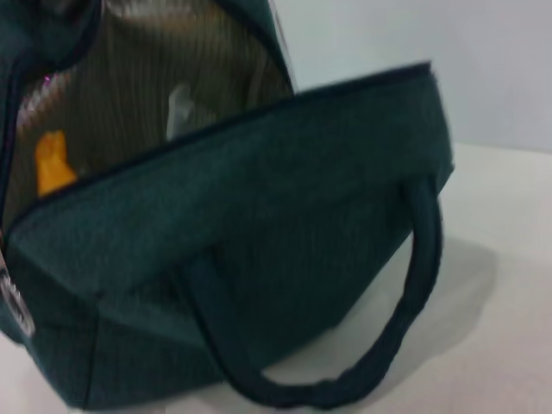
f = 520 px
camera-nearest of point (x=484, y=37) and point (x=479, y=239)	point (x=479, y=239)
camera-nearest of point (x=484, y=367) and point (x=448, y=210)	point (x=484, y=367)
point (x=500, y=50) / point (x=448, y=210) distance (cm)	14.7
